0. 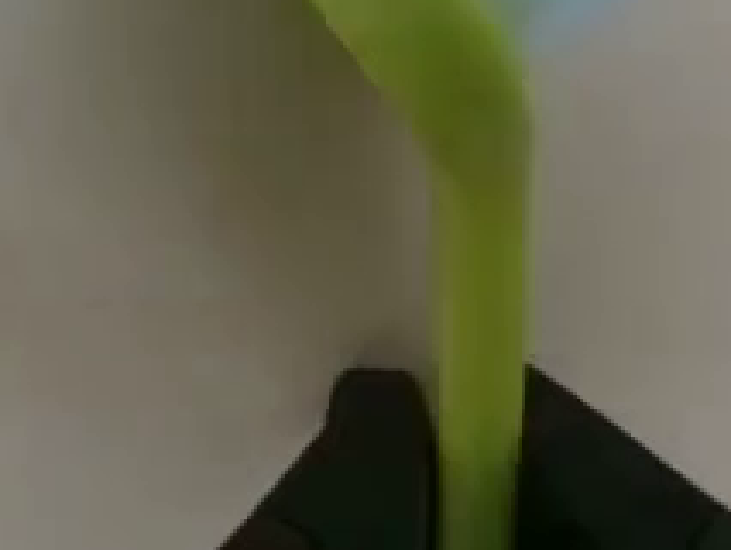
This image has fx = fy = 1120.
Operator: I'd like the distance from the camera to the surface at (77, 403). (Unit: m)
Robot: ~0.109 meters.
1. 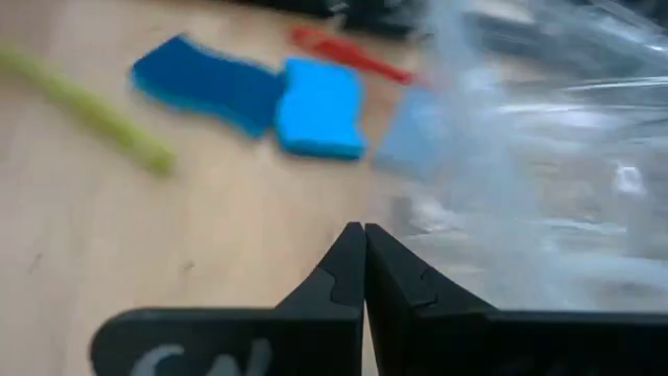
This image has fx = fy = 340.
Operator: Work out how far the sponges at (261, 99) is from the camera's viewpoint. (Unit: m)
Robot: ~0.286 meters.
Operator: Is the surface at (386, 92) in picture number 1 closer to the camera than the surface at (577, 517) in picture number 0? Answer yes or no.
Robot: No.
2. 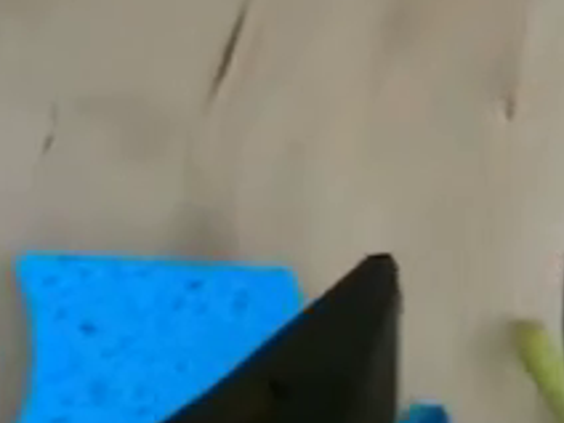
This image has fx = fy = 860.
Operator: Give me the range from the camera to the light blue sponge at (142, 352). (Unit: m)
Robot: ~0.203 meters.
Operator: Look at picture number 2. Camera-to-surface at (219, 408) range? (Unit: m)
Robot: ~0.068 meters.
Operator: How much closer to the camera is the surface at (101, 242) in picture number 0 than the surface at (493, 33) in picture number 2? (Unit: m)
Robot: 0.163 meters.
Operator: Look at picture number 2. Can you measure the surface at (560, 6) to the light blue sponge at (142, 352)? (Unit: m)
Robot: ~0.177 meters.
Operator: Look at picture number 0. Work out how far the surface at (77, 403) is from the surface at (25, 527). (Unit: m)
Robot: ~0.014 meters.
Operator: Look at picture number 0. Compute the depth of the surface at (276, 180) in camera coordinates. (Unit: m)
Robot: ~0.107 meters.
